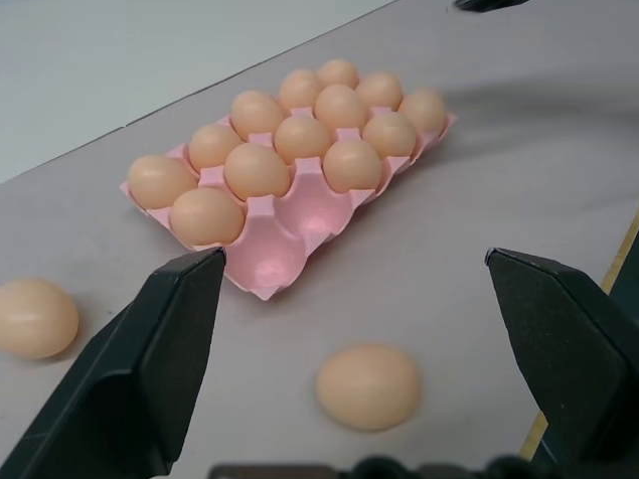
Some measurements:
The spot at pixel (61, 267) is how far from the spot at pixel (323, 204)? Give it in inches. Roughly is fine. Leave out the unit.
Answer: 7
The spot at pixel (32, 345) is how far from the spot at pixel (176, 202)? Give it in inches. Roughly is fine. Leave out the unit.
Answer: 4
The spot at pixel (143, 326) is how far from the spot at pixel (306, 118)? Give it in inches. Roughly is fine. Leave out the unit.
Answer: 9
depth from camera for the spot at pixel (176, 202)
Give it in inches. Roughly is fine. Leave out the unit.
Answer: 9
Guess how far the spot at pixel (306, 118) is from the lens. Give it in inches. Roughly is fine. Leave out the unit.
Answer: 11
The spot at pixel (32, 345) or the spot at pixel (323, 204): which one is nearer the camera?
Answer: spot at pixel (32, 345)
From this vantage point, how far off is the spot at pixel (292, 224)? Give it in inches. Roughly is fine. Leave out the unit.
Answer: 10
How far from the camera would you say the spot at pixel (61, 267) is? Give it in inches. Roughly is fine. Leave out the unit.
Answer: 10
